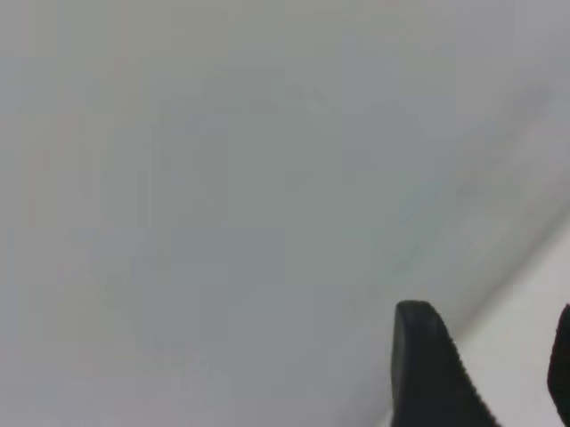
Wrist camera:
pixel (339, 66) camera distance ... 34.4 cm.
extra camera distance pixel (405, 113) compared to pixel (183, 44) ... 8.4 cm.
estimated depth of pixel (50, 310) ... 33.4 cm.
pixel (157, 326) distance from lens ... 37.3 cm.
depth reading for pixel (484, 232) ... 47.6 cm.
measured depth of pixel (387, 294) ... 46.4 cm.
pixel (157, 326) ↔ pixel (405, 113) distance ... 22.6 cm.
